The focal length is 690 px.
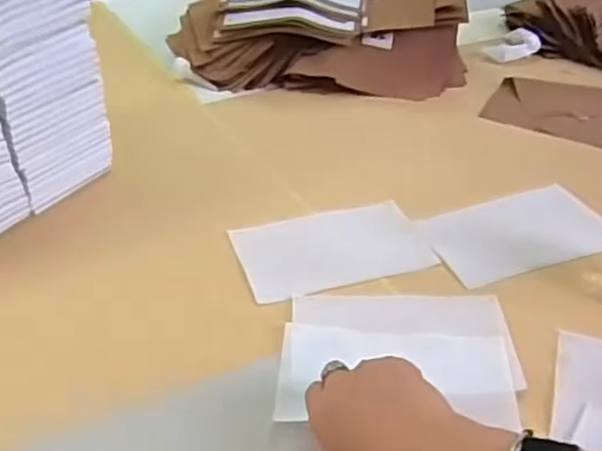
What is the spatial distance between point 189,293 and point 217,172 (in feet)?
0.632

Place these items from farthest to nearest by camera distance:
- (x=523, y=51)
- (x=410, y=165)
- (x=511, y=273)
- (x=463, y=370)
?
(x=523, y=51) > (x=410, y=165) > (x=511, y=273) > (x=463, y=370)

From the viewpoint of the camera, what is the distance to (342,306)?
0.595 m

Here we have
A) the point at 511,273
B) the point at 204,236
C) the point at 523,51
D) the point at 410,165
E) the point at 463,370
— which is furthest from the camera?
the point at 523,51

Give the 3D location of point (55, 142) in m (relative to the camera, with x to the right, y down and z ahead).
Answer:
(-0.244, -0.082, 0.687)

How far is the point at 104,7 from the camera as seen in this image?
3.603 ft

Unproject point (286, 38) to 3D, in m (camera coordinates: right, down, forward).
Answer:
(-0.020, -0.246, 0.923)

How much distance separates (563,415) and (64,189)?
518 mm

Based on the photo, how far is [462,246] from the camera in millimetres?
656

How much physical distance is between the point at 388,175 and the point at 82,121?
0.330m

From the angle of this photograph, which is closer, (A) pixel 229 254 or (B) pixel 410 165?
(A) pixel 229 254

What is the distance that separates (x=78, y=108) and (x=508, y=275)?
1.464 feet

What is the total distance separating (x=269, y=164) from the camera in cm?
78.9

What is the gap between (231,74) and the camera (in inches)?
36.54

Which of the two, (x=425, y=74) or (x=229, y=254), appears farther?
(x=425, y=74)

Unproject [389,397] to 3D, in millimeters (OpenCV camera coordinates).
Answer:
(53, 104, 413)

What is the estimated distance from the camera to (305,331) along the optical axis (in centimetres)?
56.8

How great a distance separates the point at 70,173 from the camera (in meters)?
0.714

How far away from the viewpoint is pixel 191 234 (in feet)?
2.283

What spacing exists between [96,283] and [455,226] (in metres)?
0.347

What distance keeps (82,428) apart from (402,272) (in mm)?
305

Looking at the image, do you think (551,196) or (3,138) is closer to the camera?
(3,138)

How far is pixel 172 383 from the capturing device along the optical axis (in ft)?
1.788
